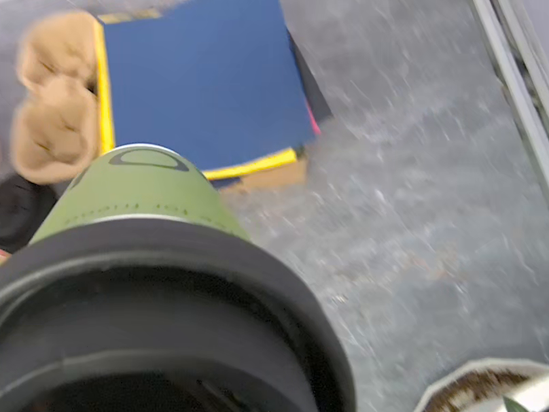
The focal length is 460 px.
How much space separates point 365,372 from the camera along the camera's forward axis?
451 mm

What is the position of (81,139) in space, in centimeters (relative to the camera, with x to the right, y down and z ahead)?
(-22.3, -7.3, 49.4)

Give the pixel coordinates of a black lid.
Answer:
[142,298]

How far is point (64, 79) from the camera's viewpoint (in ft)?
1.60

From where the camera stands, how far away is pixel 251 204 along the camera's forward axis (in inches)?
19.62

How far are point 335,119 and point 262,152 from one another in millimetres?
108

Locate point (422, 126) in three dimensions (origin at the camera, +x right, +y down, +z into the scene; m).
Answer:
(0.138, -0.076, 0.526)

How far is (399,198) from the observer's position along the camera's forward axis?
0.50 m

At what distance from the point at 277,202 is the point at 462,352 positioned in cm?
19.8

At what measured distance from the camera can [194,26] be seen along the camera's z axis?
49.9 centimetres

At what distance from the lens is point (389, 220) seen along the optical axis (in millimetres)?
495

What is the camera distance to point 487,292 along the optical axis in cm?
47.5

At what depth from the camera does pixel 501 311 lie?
0.47 meters

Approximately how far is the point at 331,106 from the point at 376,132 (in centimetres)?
5.3

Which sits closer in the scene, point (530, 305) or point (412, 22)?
point (530, 305)

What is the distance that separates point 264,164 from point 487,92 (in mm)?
237

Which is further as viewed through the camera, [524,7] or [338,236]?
[524,7]

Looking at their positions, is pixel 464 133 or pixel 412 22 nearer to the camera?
pixel 464 133
